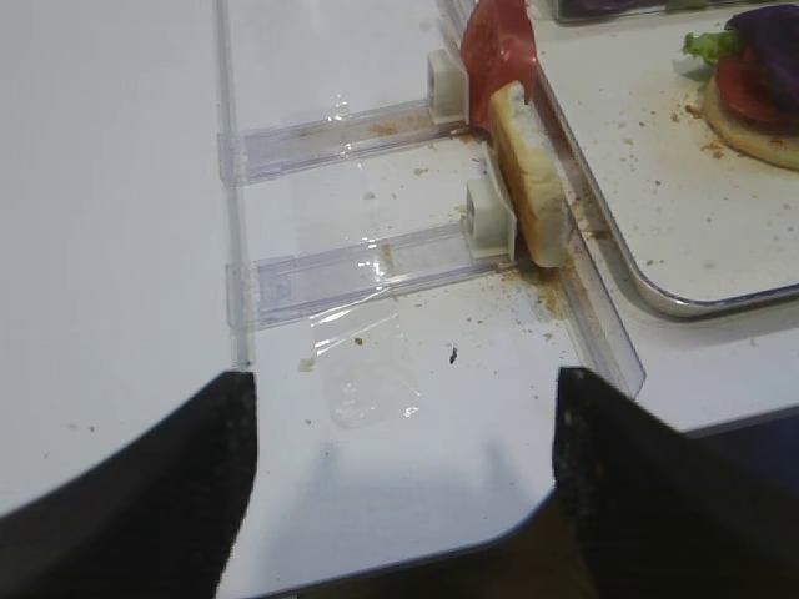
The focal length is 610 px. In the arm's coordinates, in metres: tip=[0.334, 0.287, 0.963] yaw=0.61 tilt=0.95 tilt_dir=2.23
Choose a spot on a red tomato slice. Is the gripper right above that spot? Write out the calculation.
Red tomato slice: pixel (497, 49)
Where the gripper would land: (428, 546)
Gap right in the picture ≈ 0.047 m
Gap up in the picture ≈ 0.239 m
Picture right, in the arm's axes = (cos(yaw), sin(yaw)) = (cos(0.61), sin(0.61)) = (0.820, 0.573)
Picture up, in the arm's axes = (-sin(yaw), cos(yaw)) = (-0.573, 0.820)
Move = gap right · picture right + gap up · picture up = 0.047 · (0.820, 0.573) + 0.239 · (-0.573, 0.820) = (-0.098, 0.223) m
Target = tip + move = (0.334, 0.287) + (-0.098, 0.223) = (0.236, 0.510) m
Length of the move = √((-0.098)² + 0.223²) = 0.244 m
Lined up (within 0.02 m)? 0.244 ≥ 0.02, so no
